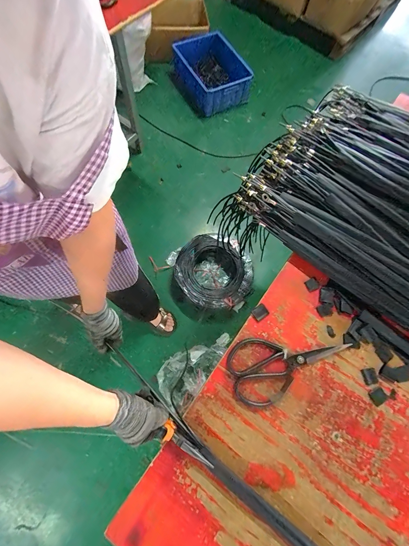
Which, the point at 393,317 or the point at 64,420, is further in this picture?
the point at 393,317

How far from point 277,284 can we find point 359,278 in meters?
0.157

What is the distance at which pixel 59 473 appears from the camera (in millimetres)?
990

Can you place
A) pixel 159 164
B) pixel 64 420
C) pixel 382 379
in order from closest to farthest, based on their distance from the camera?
pixel 64 420 → pixel 382 379 → pixel 159 164

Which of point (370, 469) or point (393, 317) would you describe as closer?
point (370, 469)

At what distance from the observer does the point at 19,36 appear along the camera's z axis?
5.75 inches

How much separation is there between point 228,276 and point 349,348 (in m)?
0.857

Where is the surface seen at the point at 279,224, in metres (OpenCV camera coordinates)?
(0.158, -0.102, 0.522)

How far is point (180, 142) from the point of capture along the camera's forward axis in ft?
5.297

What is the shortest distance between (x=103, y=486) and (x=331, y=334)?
1.079 meters

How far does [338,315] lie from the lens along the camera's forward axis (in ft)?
1.625

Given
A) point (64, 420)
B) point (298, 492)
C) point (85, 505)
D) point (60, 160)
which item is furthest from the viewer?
point (85, 505)

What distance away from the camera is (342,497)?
40.0 centimetres

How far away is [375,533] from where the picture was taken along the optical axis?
38.8cm

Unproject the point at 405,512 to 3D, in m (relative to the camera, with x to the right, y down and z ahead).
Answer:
(0.324, 0.385, 0.401)

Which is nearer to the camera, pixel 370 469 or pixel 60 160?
pixel 60 160

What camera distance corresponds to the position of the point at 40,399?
0.925 ft

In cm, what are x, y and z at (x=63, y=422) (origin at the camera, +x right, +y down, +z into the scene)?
(-17.5, 18.5, 30.9)

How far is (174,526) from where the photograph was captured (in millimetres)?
375

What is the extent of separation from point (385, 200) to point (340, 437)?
0.485 m

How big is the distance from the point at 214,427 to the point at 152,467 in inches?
4.45

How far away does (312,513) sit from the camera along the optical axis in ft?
1.277

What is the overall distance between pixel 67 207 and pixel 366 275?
1.702ft
